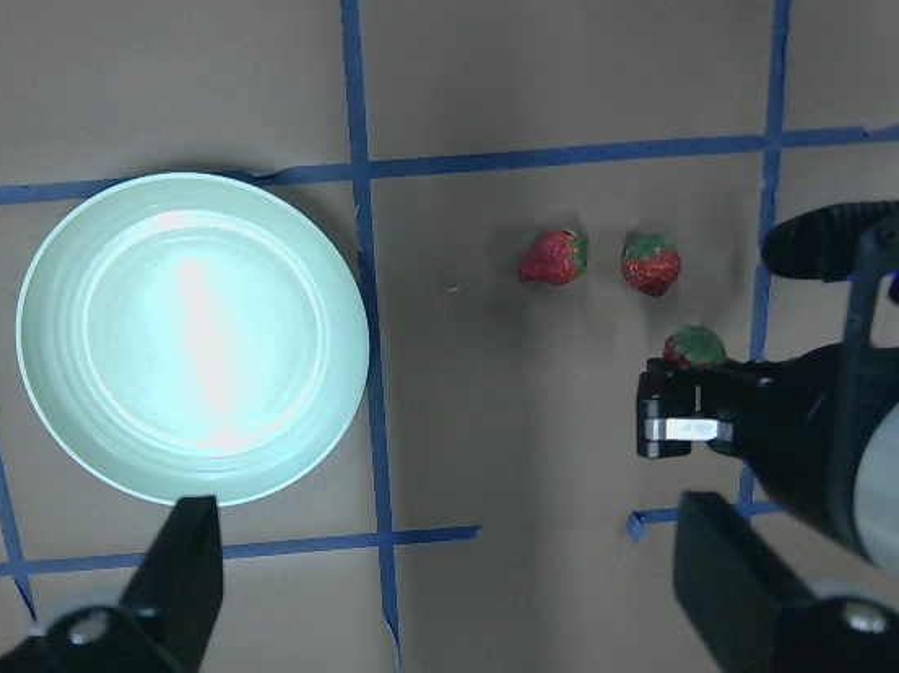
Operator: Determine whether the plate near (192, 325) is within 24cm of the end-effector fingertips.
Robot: No
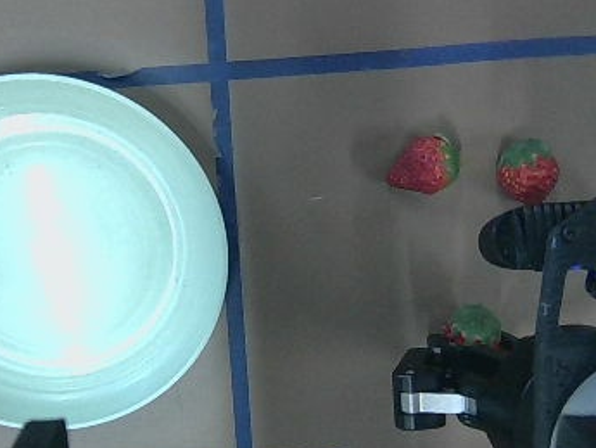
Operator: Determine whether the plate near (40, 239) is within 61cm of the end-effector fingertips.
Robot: Yes
